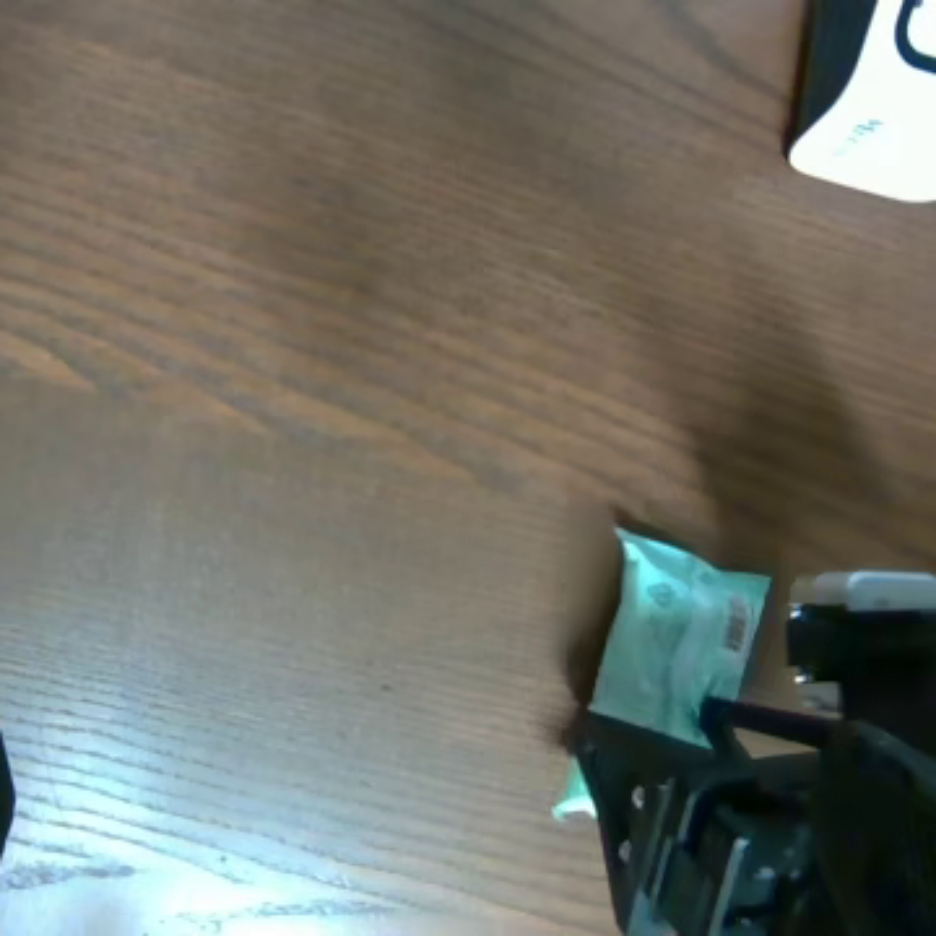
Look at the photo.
Checking alignment with the green packet: does the arm go left or right? Reply in plain English. -> I'm going with right.
How much reach is still needed along the approach axis to get level with the green packet? No need to be exact. Reply in plain English. -> The green packet: 24 cm.
